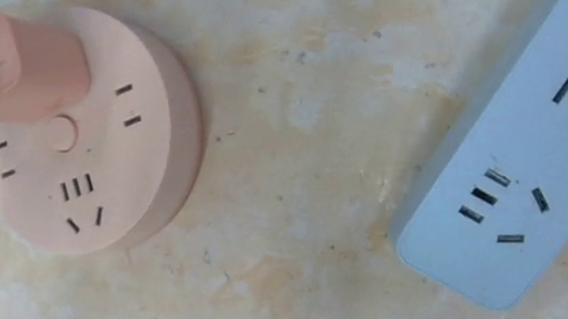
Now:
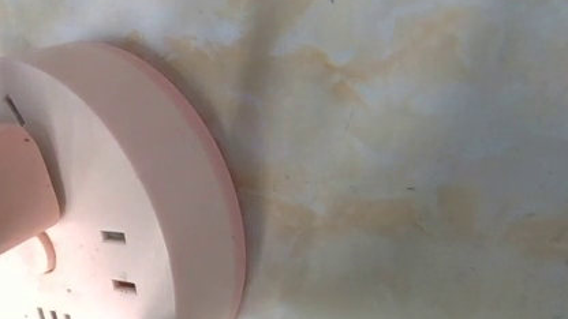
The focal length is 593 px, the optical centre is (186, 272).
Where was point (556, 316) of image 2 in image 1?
[248, 91]
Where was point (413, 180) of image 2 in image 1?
[182, 42]
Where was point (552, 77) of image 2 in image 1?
out of view
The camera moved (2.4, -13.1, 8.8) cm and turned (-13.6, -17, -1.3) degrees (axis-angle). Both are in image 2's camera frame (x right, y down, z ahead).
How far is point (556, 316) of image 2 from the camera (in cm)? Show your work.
Match in image 1: (248, 91)
Lens distortion: small
Corrected for the turn = (248, 91) rotated by (13.6, 17, 1.3) degrees = (464, -100)
Parallax in y = -100 - 316 = -416 px
Pixels from centre = -100 - 272 = -372 px
Depth = (focal length × move down - pixels from centre × move ahead) / parallax = (593 × (-13.1) - (-372) × 8.8) / (-416) = (-7768.3 - (-3273.6)) / (-416) = -4494.7 / (-416) = 10.8 cm
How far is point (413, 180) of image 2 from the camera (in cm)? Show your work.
Match in image 1: (182, 42)
Lens distortion: small
Corrected for the turn = (182, 42) rotated by (13.6, 17, 1.3) degrees = (384, -156)
Parallax in y = -156 - 180 = -336 px
Pixels from centre = -156 - 272 = -428 px
Depth = (focal length × move down - pixels from centre × move ahead) / parallax = (593 × (-13.1) - (-428) × 8.8) / (-336) = (-7768.3 - (-3766.4)) / (-336) = -4001.9 / (-336) = 11.9 cm
